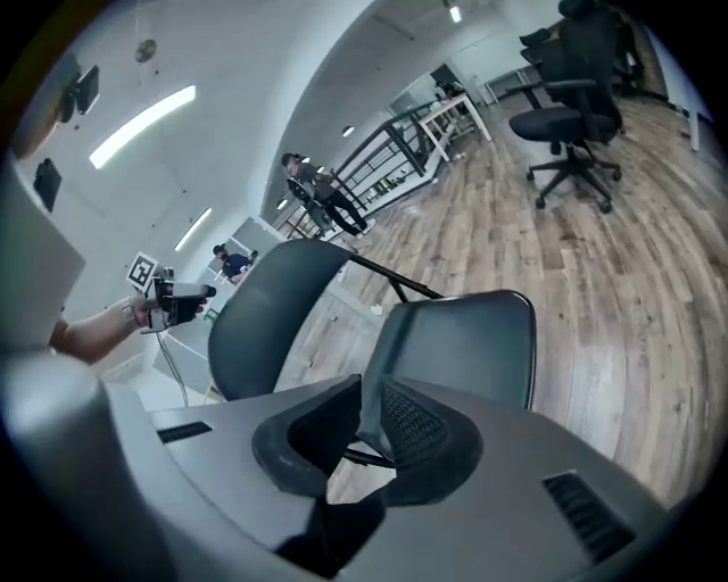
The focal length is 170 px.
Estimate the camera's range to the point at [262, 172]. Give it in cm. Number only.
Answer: 294.5
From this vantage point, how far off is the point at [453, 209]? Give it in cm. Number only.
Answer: 131.7
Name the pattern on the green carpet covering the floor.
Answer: The floor is wood planks, not green carpet.
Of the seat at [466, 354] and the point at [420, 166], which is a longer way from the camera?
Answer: point at [420, 166]
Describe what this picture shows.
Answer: A fisheye view past a gripper's dark jaws shows a dark chair in a bright room with white walls, an office chair, a railing, and people in the background.
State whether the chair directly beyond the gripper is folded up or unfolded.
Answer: The chair is unfolded.
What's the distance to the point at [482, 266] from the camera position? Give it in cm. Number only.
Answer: 82.4
